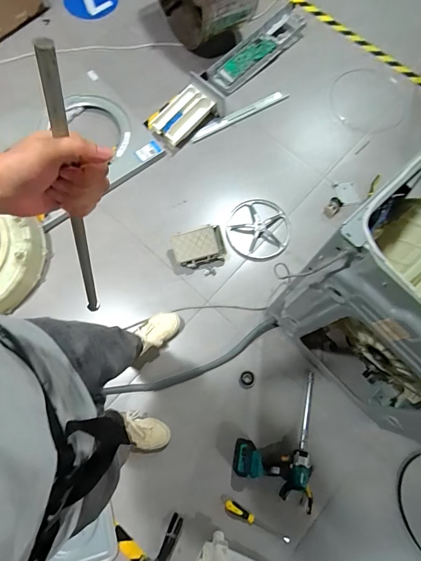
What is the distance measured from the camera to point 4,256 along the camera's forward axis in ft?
4.161

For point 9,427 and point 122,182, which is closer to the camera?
point 9,427

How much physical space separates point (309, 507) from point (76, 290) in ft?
3.938

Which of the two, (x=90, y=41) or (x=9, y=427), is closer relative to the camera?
(x=9, y=427)

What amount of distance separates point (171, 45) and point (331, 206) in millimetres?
1097

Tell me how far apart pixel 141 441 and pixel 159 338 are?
0.352 metres

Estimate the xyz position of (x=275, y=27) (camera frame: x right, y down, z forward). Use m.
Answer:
(0.305, -1.190, 1.604)

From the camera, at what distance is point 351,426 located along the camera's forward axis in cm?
124.1

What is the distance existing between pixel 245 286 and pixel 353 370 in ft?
1.680

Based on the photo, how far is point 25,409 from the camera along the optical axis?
0.331m

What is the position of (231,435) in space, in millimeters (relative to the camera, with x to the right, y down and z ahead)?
(75, 561, 1237)

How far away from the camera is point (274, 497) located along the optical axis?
3.857 feet

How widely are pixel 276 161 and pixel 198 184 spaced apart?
0.371 metres

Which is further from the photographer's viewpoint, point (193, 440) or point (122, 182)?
point (122, 182)

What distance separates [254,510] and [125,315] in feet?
2.797

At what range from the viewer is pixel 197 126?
153.6cm

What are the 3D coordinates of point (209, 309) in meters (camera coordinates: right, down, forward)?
(-0.005, 0.114, 1.361)

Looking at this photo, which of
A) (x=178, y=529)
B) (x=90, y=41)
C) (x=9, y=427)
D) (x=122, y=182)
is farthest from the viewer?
(x=90, y=41)

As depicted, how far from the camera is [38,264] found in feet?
4.219

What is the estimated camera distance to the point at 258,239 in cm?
142.7

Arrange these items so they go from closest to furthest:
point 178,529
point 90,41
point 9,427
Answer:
point 9,427 → point 178,529 → point 90,41

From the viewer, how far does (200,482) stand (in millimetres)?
1184

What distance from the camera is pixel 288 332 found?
1.188 meters
